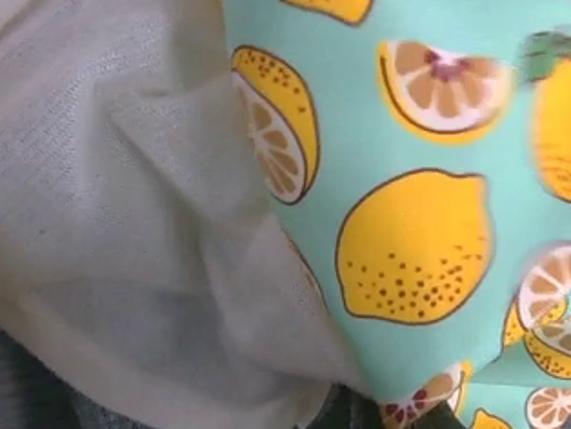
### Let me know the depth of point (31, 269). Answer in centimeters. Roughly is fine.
Approx. 12 cm.

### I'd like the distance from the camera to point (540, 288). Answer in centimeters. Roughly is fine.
Approx. 11 cm.

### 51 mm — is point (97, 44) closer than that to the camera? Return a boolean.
False

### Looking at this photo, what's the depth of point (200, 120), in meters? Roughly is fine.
Approx. 0.12 m.

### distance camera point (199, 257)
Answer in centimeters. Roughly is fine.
Approx. 13 cm.

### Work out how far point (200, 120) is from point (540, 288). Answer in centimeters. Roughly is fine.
Approx. 6 cm.

